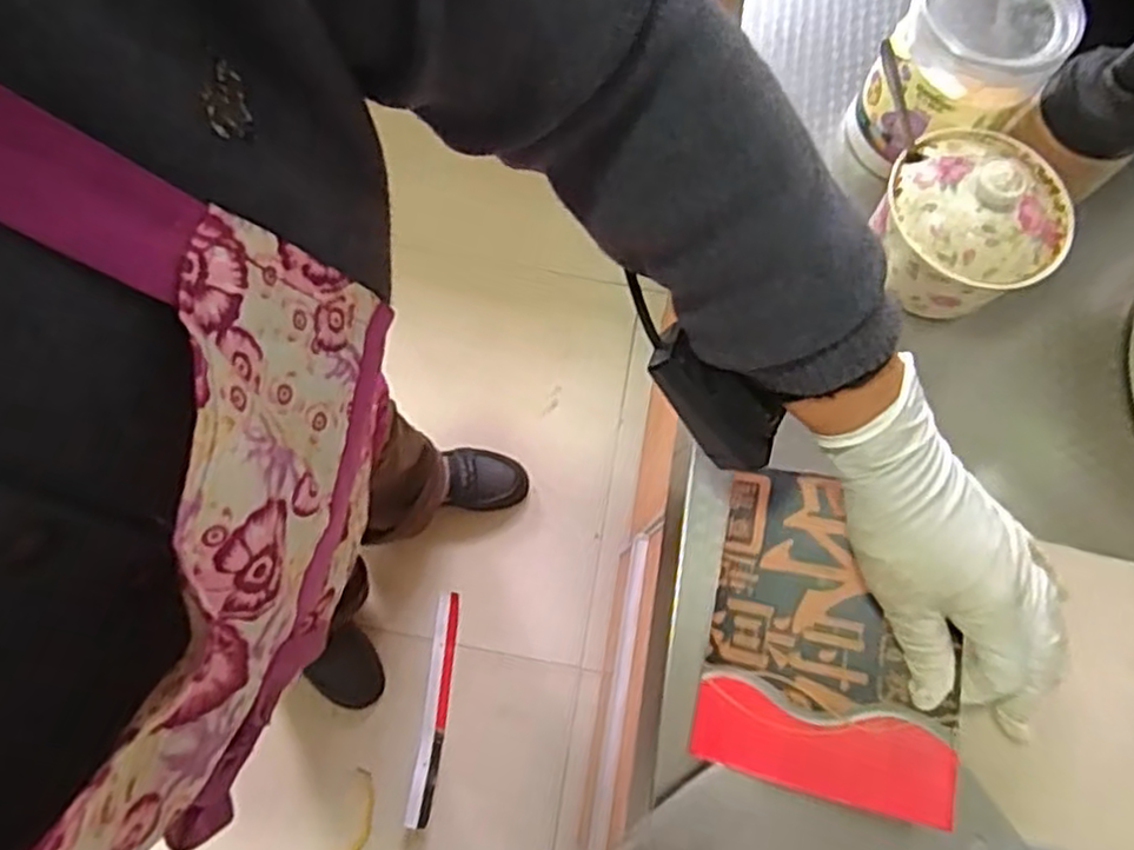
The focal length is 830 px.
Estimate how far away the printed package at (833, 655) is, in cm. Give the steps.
Edges: (826, 477), (826, 802)
Real span ~ 16.0 cm
Span in the image = 802 - 477 = 325 px
Distance = focal length * real span / span in the image = 830 * 16.0 / 325 = 40.9 cm
